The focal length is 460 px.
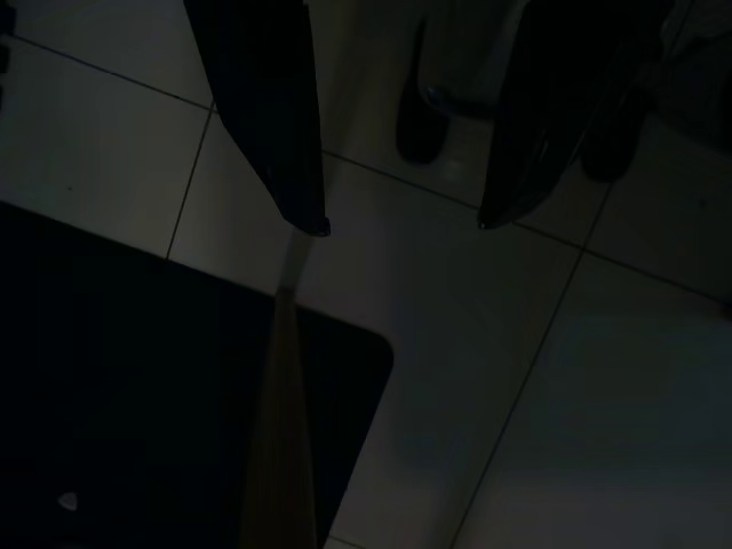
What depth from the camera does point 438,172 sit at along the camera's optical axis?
0.665 m

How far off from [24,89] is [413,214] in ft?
1.965

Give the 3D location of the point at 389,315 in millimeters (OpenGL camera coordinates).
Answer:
(34, -51, -709)

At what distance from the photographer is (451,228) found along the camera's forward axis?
0.682m

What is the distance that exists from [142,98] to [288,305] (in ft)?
1.221

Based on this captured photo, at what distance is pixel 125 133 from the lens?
665 millimetres

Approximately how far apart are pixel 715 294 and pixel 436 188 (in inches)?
18.39

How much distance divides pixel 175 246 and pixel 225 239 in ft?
0.264

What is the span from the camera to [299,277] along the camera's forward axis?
0.699 m

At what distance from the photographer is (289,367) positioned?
0.469 m

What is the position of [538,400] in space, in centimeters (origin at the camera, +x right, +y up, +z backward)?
(27.9, -19.4, -73.8)

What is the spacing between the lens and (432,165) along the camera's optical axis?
664 mm

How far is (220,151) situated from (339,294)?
278mm

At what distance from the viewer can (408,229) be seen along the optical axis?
2.240 ft

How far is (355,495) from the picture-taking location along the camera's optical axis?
0.775 metres

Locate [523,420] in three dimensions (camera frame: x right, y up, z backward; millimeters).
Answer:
(257, -229, -745)

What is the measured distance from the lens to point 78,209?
2.255ft

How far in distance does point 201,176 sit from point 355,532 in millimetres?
649
